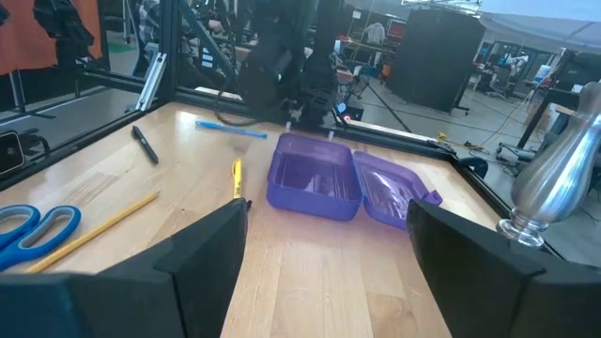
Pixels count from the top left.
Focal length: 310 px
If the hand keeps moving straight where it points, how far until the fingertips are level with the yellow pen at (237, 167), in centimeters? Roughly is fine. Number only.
37
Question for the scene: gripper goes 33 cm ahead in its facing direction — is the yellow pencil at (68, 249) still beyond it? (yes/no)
No
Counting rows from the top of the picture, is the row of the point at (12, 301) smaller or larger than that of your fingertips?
Larger
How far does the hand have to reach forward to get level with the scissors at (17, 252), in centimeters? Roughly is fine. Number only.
12
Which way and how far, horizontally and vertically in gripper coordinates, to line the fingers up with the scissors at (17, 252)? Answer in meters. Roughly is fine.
0.26 left / 0.10 down
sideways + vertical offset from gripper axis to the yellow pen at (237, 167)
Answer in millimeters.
114 left / 117 down
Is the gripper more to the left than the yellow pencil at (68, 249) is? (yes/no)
No
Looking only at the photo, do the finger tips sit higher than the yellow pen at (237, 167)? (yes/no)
No
